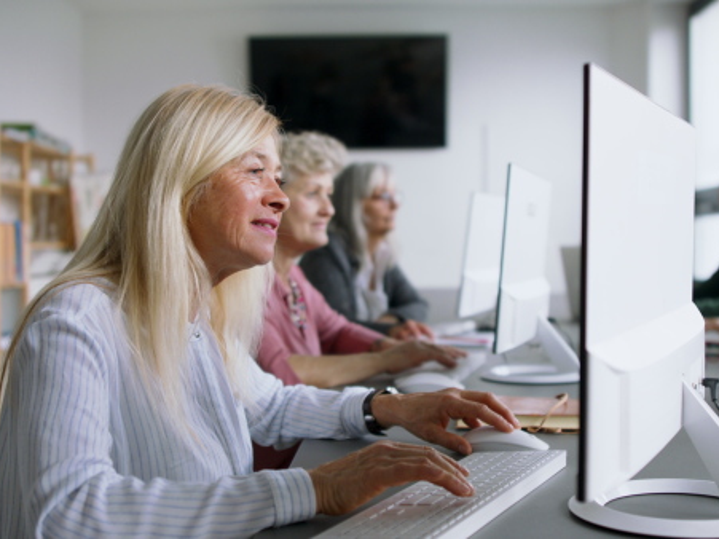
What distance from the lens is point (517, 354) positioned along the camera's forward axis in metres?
2.37

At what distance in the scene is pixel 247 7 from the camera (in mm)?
5788

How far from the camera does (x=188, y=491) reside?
2.85 feet

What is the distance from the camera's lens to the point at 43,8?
5.12 metres

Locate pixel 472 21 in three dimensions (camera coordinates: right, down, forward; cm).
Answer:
(78, -171, 579)

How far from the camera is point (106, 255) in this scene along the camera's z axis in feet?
3.64

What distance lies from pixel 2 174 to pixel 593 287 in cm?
425

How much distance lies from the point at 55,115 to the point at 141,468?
4762 mm

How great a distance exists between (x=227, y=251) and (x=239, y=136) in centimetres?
16

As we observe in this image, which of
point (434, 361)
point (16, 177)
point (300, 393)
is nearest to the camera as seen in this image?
point (300, 393)

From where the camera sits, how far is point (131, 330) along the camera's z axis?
102 cm

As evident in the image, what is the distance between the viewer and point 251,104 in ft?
3.97

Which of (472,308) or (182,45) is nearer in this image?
(472,308)

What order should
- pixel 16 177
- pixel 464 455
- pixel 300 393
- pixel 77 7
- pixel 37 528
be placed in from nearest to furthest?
pixel 37 528 < pixel 464 455 < pixel 300 393 < pixel 16 177 < pixel 77 7

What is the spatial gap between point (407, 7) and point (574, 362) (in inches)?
170

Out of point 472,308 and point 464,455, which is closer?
point 464,455

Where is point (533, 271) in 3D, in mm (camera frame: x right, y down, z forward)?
(409, 6, 1964)

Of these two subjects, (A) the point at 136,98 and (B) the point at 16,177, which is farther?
(A) the point at 136,98

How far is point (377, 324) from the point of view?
9.39ft

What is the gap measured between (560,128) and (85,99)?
3298 millimetres

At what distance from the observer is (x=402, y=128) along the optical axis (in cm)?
575

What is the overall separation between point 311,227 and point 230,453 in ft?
3.93

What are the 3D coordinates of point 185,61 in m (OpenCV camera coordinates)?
(-1.20, -1.44, 5.86)
